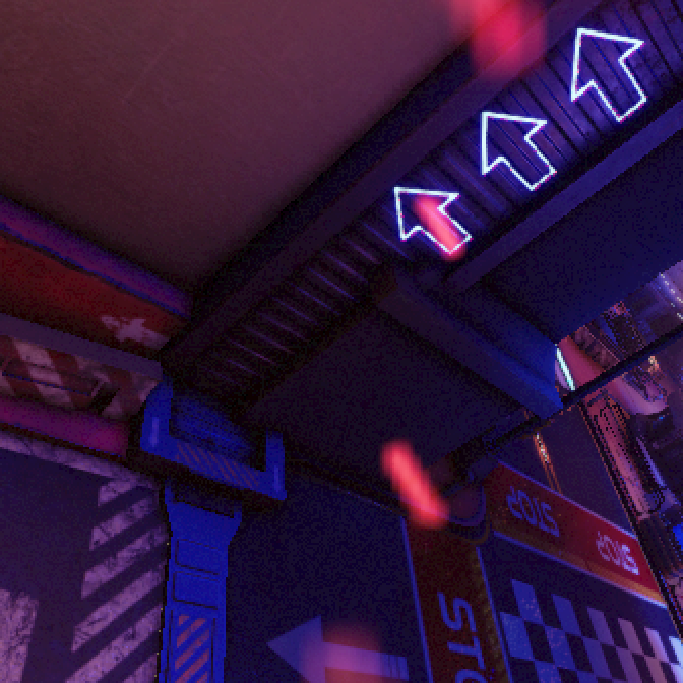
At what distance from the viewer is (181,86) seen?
779cm

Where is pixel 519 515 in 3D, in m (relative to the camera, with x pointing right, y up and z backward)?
(4.87, -4.68, -17.05)

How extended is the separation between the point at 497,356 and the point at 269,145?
4633 millimetres

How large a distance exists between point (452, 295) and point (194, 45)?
4.65 meters

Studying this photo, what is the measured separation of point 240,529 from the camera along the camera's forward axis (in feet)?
33.1

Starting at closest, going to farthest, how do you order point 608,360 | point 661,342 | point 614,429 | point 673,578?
point 661,342
point 673,578
point 614,429
point 608,360

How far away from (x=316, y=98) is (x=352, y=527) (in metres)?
7.46

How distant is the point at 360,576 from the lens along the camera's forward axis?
11.3 m

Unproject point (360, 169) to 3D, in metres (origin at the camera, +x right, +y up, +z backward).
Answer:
(0.29, 2.13, -8.09)

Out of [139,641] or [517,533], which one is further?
[517,533]

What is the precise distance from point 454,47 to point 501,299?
3948 mm

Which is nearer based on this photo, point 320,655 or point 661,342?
point 320,655

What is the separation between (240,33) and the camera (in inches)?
291

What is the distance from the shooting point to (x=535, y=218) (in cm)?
866

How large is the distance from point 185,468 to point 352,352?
9.46 feet

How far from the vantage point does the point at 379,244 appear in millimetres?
9054

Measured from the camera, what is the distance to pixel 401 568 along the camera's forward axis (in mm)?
12239

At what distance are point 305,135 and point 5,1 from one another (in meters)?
3.30

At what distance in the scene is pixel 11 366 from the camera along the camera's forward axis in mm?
8338

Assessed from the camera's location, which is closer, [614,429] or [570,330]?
[570,330]

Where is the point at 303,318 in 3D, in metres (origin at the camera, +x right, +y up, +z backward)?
(-0.49, 0.36, -9.93)

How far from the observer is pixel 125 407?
9324 millimetres

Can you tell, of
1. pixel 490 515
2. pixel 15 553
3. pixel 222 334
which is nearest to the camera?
pixel 15 553
